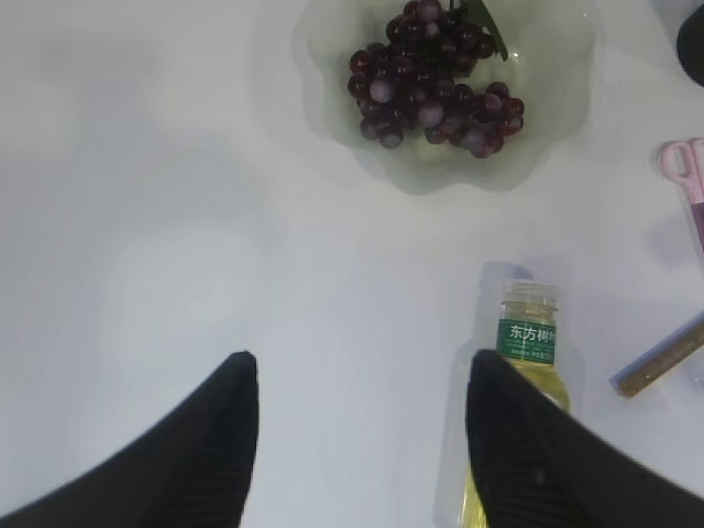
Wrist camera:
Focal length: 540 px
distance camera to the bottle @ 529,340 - 15 inches
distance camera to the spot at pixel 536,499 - 3 inches
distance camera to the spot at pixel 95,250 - 18 inches
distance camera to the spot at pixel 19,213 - 18 inches
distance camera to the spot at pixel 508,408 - 4 inches
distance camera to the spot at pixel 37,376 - 17 inches
